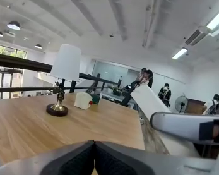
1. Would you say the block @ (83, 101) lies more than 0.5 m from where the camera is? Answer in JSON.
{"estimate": true}
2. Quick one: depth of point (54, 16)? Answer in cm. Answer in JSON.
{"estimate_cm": 351.2}
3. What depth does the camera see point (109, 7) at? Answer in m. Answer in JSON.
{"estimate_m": 3.104}
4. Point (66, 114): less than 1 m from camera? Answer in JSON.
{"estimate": true}
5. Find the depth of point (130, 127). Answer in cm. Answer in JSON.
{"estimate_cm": 62.6}
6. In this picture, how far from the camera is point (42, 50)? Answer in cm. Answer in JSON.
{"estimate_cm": 546.2}
